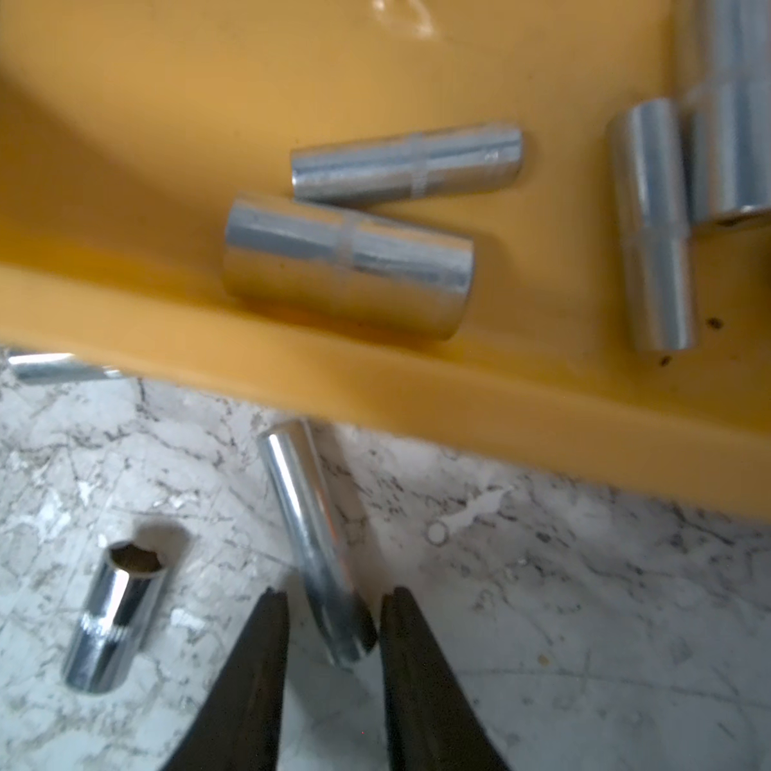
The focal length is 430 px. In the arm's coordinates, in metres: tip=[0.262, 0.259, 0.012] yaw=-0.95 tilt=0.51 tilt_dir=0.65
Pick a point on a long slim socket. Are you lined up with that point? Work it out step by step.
Long slim socket: pixel (313, 534)
Where the gripper would land: (339, 622)
Gap right in the image ≈ -0.006 m
Gap up in the image ≈ 0.019 m
Image right, in the arm's axes = (cos(yaw), sin(yaw)) = (cos(-0.95), sin(-0.95)) = (0.582, -0.813)
Image up, in the arm's axes = (-sin(yaw), cos(yaw)) = (0.813, 0.582)
Move = gap right * image right + gap up * image up = -0.006 * (0.582, -0.813) + 0.019 * (0.813, 0.582) = (0.012, 0.016) m
New position = tip + move = (0.262, 0.259) + (0.012, 0.016) = (0.274, 0.275) m
Length of the move = sqrt(0.012^2 + 0.016^2) = 0.02000 m
Lined up (within 0.02 m)? 0.02000 >= 0.02, so no
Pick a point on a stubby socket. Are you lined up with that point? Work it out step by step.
Stubby socket: pixel (117, 614)
Where the gripper would land: (339, 622)
Gap right in the image ≈ -0.046 m
Gap up in the image ≈ 0.004 m
Image right, in the arm's axes = (cos(yaw), sin(yaw)) = (cos(-0.95), sin(-0.95)) = (0.582, -0.813)
Image up, in the arm's axes = (-sin(yaw), cos(yaw)) = (0.813, 0.582)
Move = gap right * image right + gap up * image up = -0.046 * (0.582, -0.813) + 0.004 * (0.813, 0.582) = (-0.024, 0.040) m
New position = tip + move = (0.262, 0.259) + (-0.024, 0.040) = (0.238, 0.299) m
Length of the move = sqrt((-0.024)^2 + 0.040^2) = 0.047 m
Lined up (within 0.02 m)? 0.047 >= 0.02, so no
